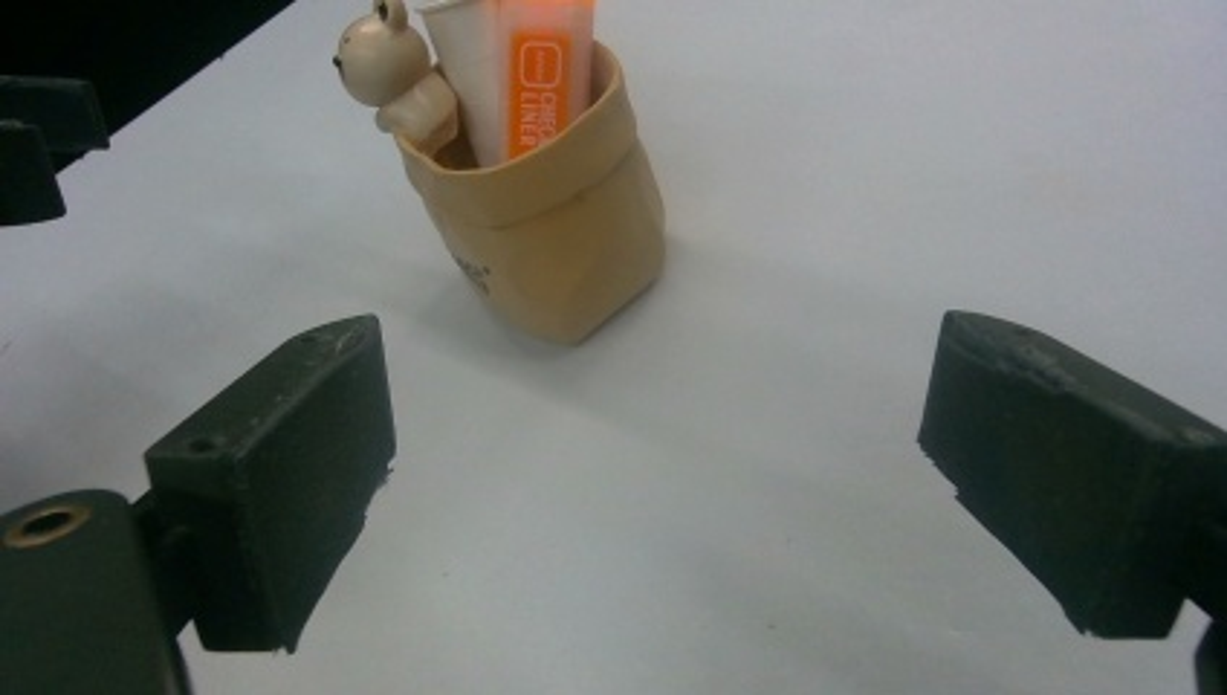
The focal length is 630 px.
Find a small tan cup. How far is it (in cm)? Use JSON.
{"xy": [548, 218], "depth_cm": 17.6}
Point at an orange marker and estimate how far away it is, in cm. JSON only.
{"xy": [565, 70], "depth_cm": 17.6}
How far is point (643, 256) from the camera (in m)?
0.209
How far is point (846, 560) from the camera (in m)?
0.156
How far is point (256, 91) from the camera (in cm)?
42.8
